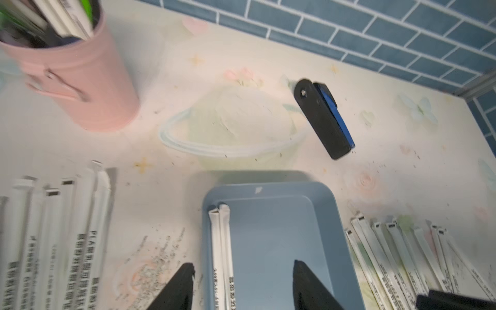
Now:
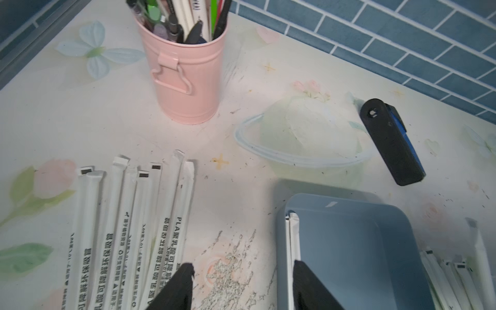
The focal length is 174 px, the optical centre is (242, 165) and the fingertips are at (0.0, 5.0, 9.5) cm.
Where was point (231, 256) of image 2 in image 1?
[158, 259]
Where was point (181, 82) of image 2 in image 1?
[66, 90]
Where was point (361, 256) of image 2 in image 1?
[294, 234]
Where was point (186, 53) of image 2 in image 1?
[53, 59]
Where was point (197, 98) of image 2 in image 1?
[97, 104]
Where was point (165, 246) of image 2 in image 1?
[80, 263]
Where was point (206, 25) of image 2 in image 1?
[79, 24]
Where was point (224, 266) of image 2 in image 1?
[151, 270]
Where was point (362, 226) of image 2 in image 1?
[294, 205]
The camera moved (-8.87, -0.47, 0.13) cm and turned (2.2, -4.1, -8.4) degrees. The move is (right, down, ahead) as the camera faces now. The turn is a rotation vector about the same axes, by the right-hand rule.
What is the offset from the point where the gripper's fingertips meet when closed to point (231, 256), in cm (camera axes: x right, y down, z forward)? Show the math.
Same point in image 1: (158, 259)
Lens distortion: small
Without the rotation = (158, 259) rotated by (-2.2, 4.1, 8.4) degrees = (158, 252)
Disparity in x = 158 - 231 = -73 px
Pixels from centre = 158 - 242 = -84 px
Depth = (focal length * move right - pixels from centre * move ahead) / disparity = (174 * (-8.87) - (-84) * 0.13) / (-73) = (-1543.38 - (-10.92)) / (-73) = -1532.46 / (-73) = 21.0 cm
Right of the camera ~ -1.3 cm
Down from the camera ~ 10.3 cm
From the fingertips = (right, down, depth) - fingertips = (-1.3, 10.3, 21.0) - (0.0, 5.0, 9.5) = (-1.3, 5.3, 11.5) cm
Between the fingers? no
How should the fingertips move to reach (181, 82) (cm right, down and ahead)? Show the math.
Same point in image 1: (66, 90)
Lens distortion: small
Without the rotation = (66, 90) rotated by (-2.2, 4.1, 8.4) degrees = (103, 80)
Disparity in x = 103 - 181 = -78 px
Pixels from centre = 103 - 242 = -139 px
Depth = (focal length * move right - pixels from centre * move ahead) / disparity = (174 * (-8.87) - (-139) * 0.13) / (-78) = (-1543.38 - (-18.07)) / (-78) = -1525.31 / (-78) = 19.6 cm
Right of the camera ~ -6.8 cm
Down from the camera ~ -8.7 cm
From the fingertips = (right, down, depth) - fingertips = (-6.8, -8.7, 19.6) - (0.0, 5.0, 9.5) = (-6.8, -13.7, 10.1) cm
Between the fingers? no
